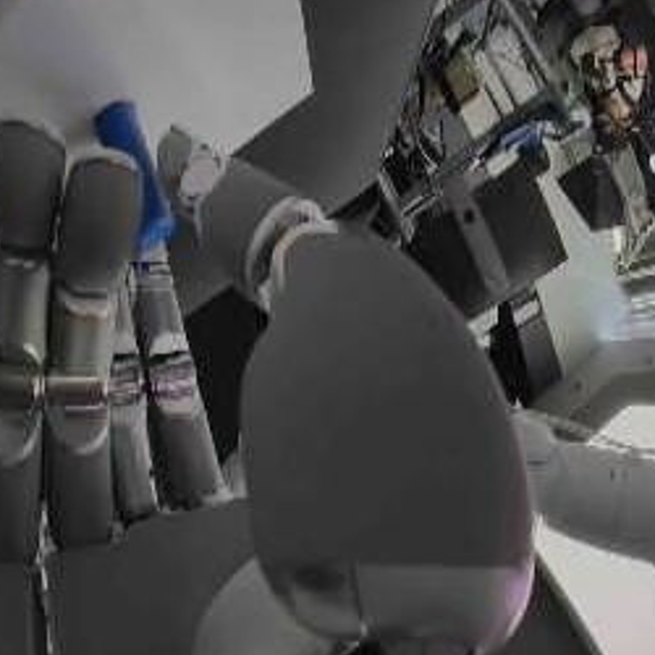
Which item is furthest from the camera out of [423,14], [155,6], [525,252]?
[525,252]

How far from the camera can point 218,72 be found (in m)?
0.13

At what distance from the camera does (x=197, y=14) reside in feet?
0.31

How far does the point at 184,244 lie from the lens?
29.1cm

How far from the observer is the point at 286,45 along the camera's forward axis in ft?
0.47

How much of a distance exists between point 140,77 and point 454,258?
119.2 cm

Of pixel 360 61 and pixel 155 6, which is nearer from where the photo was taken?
pixel 155 6

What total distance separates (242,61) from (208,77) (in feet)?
0.06

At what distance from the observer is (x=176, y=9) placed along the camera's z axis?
8.6cm

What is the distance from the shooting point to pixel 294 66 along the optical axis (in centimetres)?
16.2

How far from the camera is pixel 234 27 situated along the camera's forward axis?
0.11m

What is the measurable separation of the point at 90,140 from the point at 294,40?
3.88 inches

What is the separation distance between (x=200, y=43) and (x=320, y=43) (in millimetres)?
80

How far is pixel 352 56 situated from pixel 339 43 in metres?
0.02

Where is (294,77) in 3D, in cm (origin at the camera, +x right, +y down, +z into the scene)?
(-1.2, -10.6, 17.0)

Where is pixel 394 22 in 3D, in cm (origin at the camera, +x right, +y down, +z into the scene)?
(4.9, -14.4, 18.5)

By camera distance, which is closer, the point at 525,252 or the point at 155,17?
the point at 155,17

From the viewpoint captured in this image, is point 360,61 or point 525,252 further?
point 525,252

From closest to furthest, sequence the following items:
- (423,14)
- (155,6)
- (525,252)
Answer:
(155,6) < (423,14) < (525,252)

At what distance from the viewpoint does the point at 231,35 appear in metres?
0.12

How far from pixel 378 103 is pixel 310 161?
7.5 centimetres

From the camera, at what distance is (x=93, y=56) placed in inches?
3.00

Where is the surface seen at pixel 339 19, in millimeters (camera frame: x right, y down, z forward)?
(13, -122, 154)
